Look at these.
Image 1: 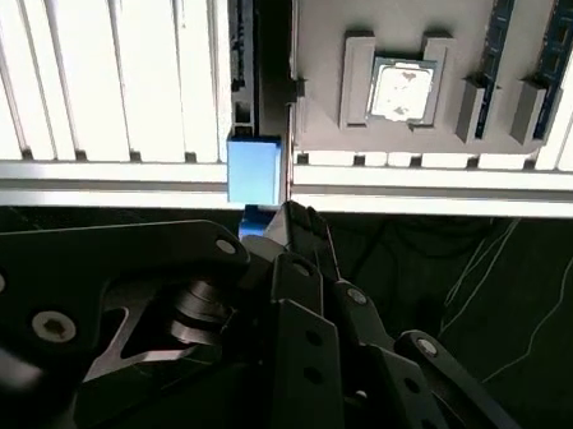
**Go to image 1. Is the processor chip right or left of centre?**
Right

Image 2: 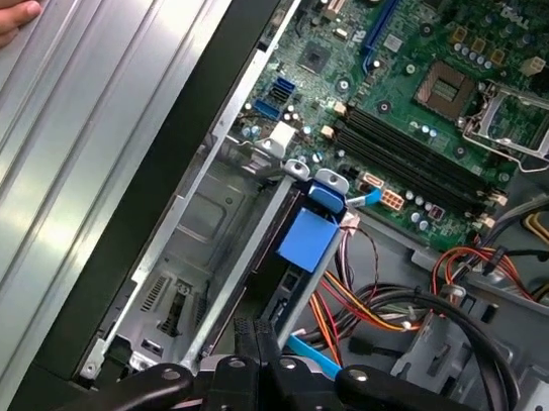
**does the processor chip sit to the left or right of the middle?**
Right

